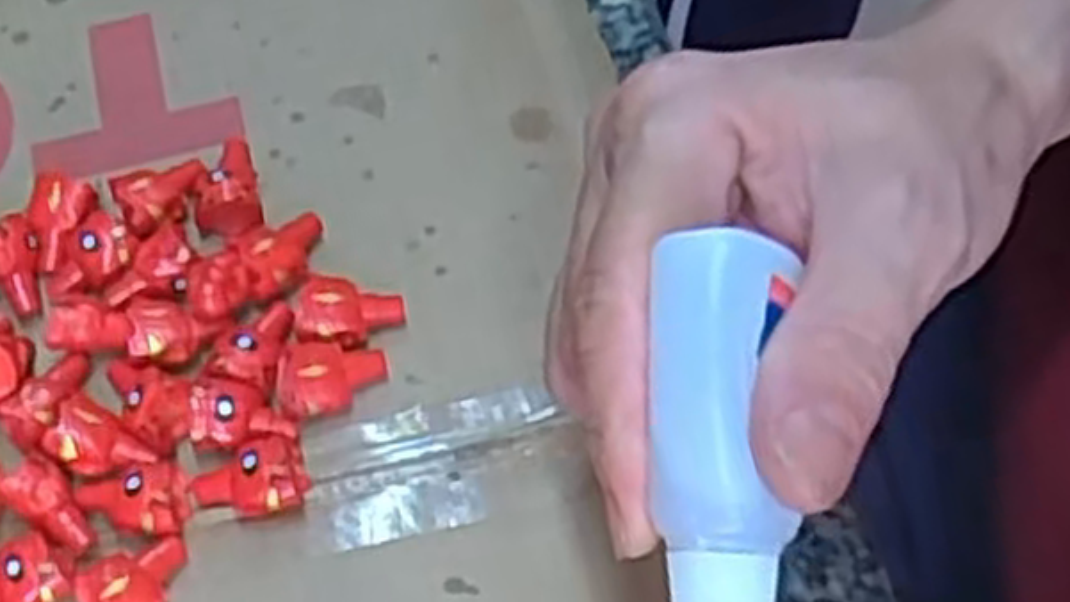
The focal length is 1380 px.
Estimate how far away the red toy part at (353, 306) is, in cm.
33.0
